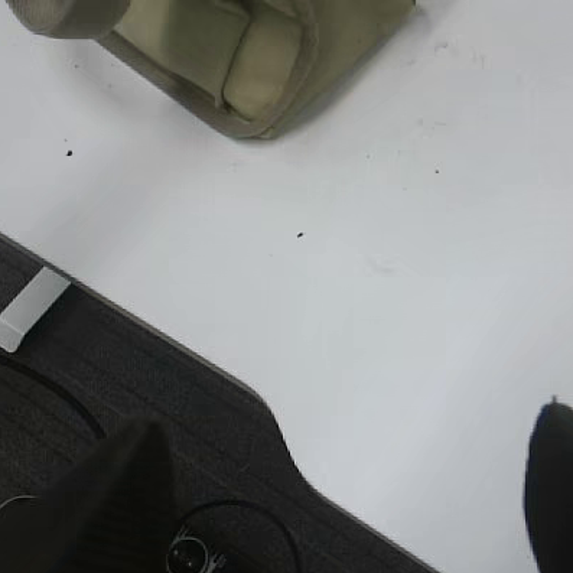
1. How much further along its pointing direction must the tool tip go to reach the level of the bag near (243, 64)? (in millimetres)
307
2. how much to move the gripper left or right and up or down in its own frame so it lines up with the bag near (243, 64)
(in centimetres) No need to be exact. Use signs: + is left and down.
5, -4
